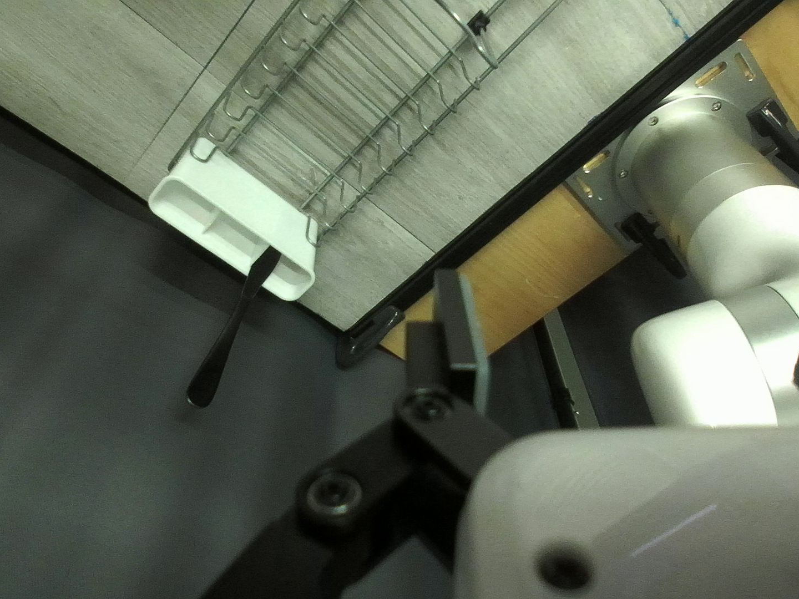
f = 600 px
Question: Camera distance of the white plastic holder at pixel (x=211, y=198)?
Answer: ~50.9 centimetres.

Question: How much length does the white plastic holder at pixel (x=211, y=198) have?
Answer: ~15.4 centimetres.

